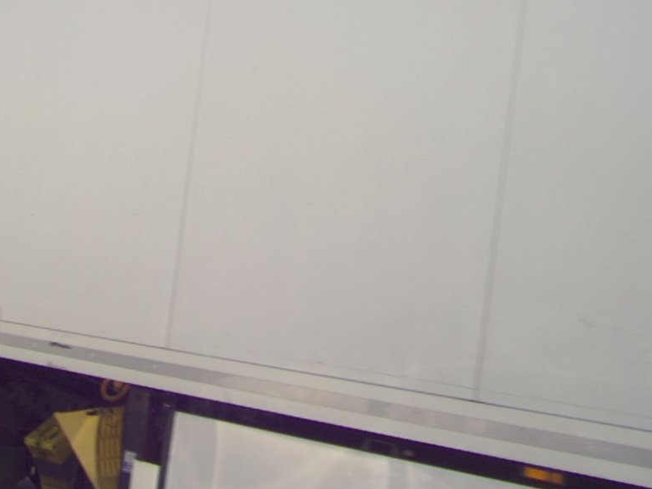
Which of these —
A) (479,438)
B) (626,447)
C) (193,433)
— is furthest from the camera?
(193,433)

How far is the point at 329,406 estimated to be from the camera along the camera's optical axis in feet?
9.40

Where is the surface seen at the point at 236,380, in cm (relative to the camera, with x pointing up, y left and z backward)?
(-48, 33, -303)

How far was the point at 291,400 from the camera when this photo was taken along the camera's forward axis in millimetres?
2937

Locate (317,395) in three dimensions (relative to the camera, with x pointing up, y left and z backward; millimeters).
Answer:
(-509, 32, -2899)

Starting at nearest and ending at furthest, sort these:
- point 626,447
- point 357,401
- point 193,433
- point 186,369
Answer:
1. point 626,447
2. point 357,401
3. point 186,369
4. point 193,433

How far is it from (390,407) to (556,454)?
0.53m

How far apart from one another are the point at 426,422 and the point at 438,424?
0.04 m

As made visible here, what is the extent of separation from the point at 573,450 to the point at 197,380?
1346 mm

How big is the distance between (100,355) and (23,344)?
439mm

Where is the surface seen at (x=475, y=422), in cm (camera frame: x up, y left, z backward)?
(-54, -46, -267)

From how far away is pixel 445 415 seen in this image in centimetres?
271

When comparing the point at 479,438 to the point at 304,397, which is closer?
the point at 479,438

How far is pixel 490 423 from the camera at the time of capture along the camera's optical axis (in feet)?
8.79

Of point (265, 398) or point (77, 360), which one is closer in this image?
point (265, 398)

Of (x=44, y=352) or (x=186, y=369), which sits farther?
(x=44, y=352)

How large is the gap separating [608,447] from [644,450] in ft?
0.36

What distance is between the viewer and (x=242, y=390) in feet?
9.86

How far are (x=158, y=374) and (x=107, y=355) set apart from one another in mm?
268

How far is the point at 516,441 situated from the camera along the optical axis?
2.59 meters

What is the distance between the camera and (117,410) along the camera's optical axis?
3.44m

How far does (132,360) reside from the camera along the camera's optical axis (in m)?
3.22

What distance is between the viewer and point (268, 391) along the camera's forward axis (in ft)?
9.71
